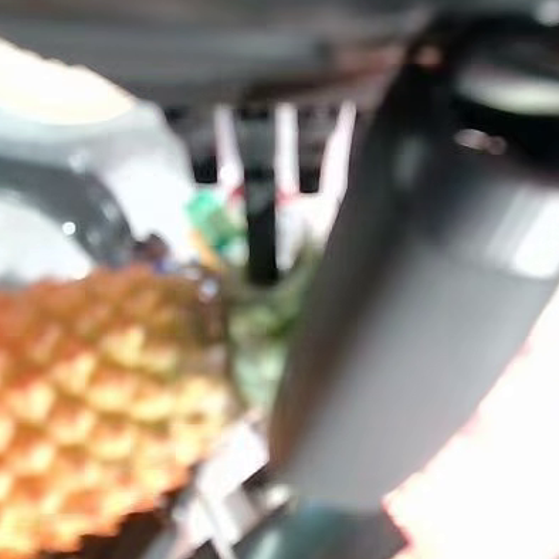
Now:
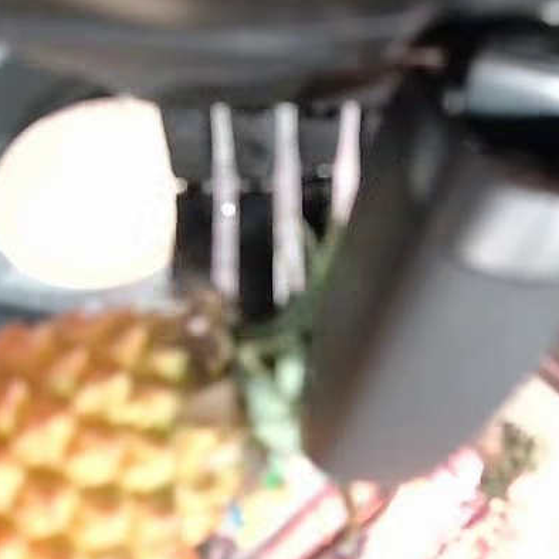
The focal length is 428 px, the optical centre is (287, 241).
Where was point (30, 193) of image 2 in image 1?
out of view
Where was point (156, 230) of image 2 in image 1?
hidden
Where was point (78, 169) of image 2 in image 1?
out of view
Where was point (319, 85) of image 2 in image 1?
on the gripper
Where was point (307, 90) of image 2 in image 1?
on the gripper
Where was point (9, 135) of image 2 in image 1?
out of view
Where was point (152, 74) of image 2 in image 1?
on the gripper
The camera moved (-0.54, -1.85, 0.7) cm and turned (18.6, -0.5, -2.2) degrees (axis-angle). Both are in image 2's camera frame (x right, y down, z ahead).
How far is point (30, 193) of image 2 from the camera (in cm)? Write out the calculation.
In image 1: out of view, so can't triangulate
Depth by eye: about 35.4 cm
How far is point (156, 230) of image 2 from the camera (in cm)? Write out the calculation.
In image 1: hidden, so can't triangulate
Depth by eye: about 45.4 cm
